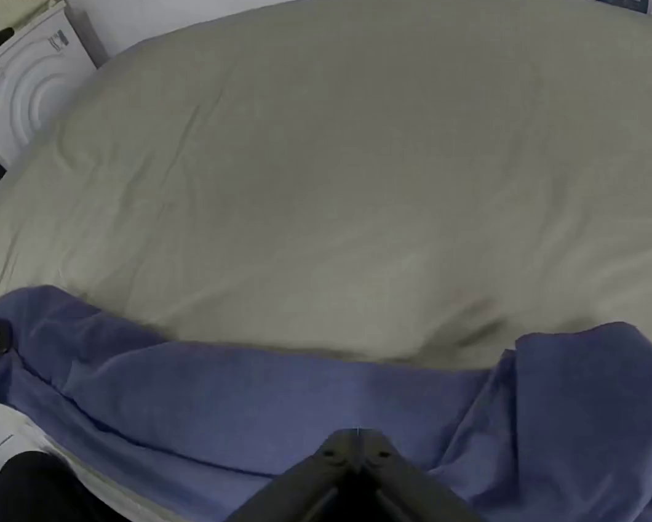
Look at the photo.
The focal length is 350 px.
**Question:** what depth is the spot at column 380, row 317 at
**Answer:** Relative to the camera, the spot at column 380, row 317 sits at a depth of 0.244 meters.

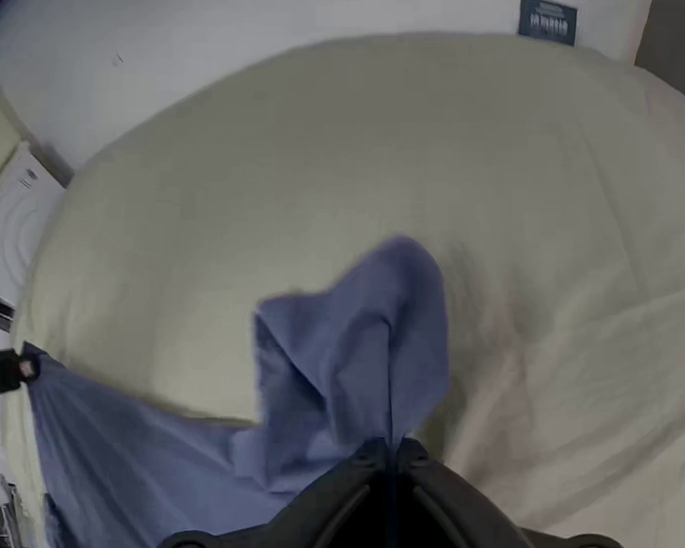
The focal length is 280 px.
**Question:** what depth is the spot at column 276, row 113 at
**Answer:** Relative to the camera, the spot at column 276, row 113 sits at a depth of 0.371 meters.

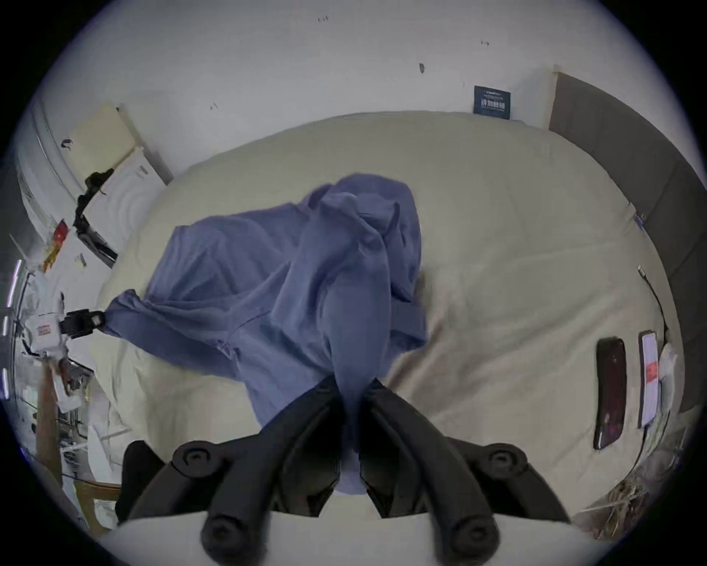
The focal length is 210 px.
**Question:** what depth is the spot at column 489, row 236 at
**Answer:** Relative to the camera, the spot at column 489, row 236 sits at a depth of 0.247 meters.

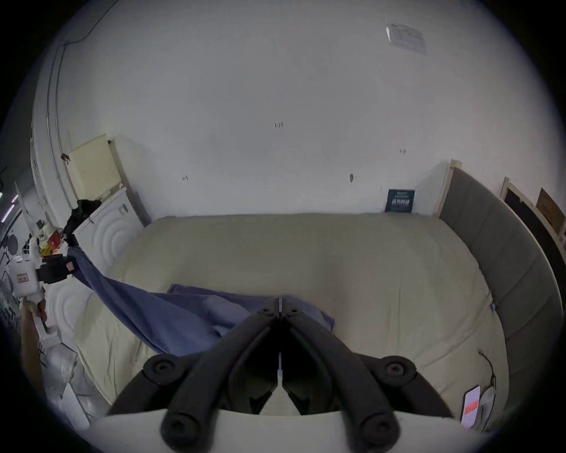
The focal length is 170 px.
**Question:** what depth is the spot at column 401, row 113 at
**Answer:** Relative to the camera, the spot at column 401, row 113 sits at a depth of 0.535 meters.

